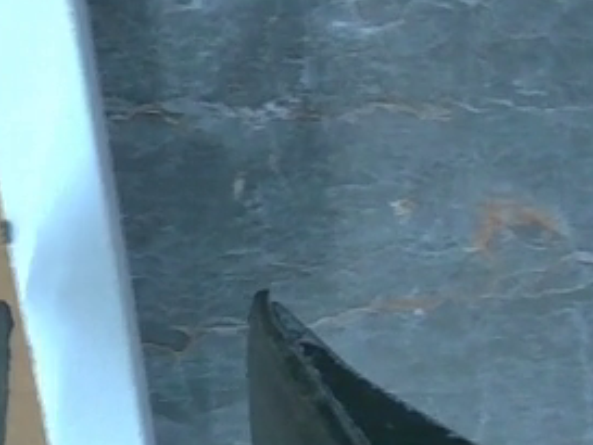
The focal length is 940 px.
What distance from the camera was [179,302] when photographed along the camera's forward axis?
192mm

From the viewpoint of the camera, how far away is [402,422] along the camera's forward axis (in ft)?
0.32

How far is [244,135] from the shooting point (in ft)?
0.60

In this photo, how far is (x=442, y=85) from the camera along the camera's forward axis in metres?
0.19

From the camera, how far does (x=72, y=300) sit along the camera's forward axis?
0.16m

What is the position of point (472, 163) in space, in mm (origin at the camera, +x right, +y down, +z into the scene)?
(33, -12, 192)

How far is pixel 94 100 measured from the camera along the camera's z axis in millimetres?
153

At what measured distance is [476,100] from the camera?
0.19 metres

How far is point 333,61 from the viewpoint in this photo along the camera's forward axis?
181mm

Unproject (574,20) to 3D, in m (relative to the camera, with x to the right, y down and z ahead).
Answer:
(0.051, -0.038, 0.186)

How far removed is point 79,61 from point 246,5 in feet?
0.13

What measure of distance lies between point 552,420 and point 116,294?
0.10 m

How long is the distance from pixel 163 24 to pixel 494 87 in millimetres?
64

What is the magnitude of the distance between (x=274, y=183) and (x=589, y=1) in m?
0.07

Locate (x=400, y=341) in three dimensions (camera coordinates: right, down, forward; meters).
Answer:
(0.021, 0.025, 0.202)

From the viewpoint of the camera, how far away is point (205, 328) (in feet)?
0.64
